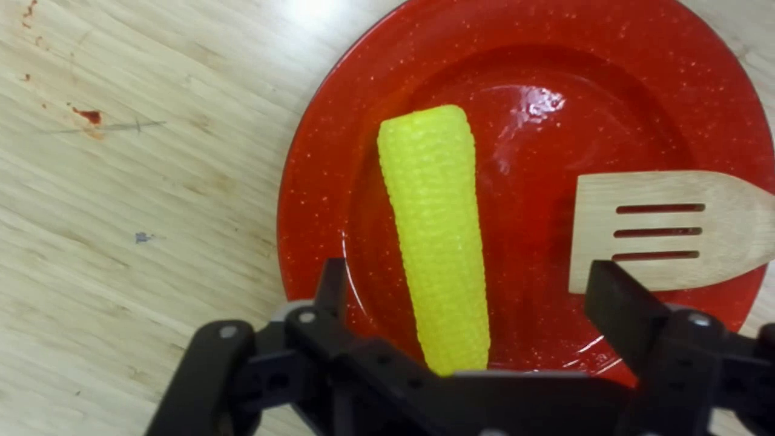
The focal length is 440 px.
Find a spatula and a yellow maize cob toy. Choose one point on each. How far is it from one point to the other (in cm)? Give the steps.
Spatula: pixel (718, 234), depth ≈ 21.8 cm
Yellow maize cob toy: pixel (438, 237), depth ≈ 20.3 cm
Gap across the image ≈ 13.9 cm
Depth gap = 21.8 − 20.3 = 1.5 cm
Total distance = √(gap across the image² + depth gap²) = √(13.9² + 1.5²) = 14.0 cm
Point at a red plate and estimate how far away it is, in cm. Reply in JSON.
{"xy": [527, 209], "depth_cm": 24.1}
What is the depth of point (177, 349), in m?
0.25
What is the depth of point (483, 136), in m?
0.23
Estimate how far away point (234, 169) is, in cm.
23.6
